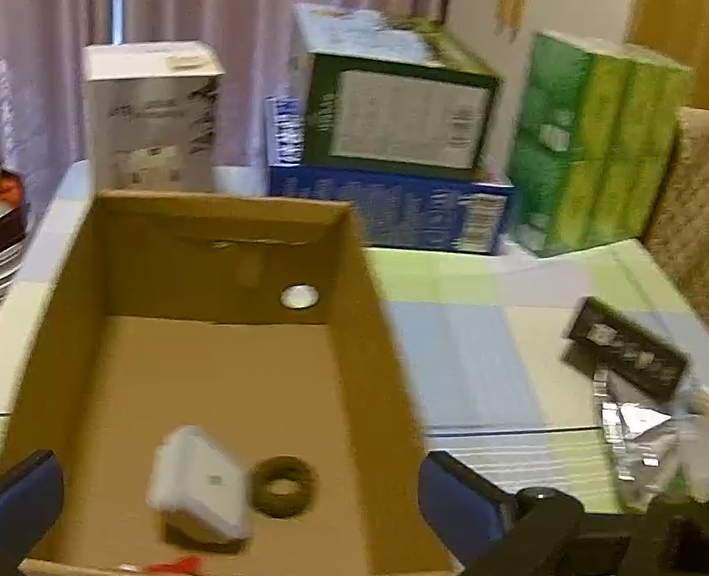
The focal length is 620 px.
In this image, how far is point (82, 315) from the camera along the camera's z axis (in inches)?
17.04

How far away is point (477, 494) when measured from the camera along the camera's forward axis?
11.4 cm

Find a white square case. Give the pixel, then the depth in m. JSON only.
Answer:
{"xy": [203, 485], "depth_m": 0.357}

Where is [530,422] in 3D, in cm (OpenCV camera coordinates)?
(15.8, 11.6, 52.6)

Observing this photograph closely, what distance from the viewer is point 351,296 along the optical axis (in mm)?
492

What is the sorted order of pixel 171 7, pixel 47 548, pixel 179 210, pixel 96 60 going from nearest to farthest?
pixel 47 548 → pixel 179 210 → pixel 96 60 → pixel 171 7

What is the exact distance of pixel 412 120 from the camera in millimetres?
626

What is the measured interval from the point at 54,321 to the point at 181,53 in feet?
1.22

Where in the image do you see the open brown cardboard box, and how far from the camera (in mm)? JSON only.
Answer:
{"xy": [214, 273], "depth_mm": 521}

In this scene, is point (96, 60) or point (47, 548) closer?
point (47, 548)

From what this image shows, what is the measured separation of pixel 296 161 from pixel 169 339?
237 mm

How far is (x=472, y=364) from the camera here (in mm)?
575

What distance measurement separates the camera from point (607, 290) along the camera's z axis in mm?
730

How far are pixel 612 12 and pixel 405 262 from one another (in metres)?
0.54

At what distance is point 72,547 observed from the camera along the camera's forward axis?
34.4cm

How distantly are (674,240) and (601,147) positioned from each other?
1.068ft

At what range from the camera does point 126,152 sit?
0.59 meters

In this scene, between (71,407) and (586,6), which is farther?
(586,6)

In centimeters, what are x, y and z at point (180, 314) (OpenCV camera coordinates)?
(-15.5, 2.3, 54.2)
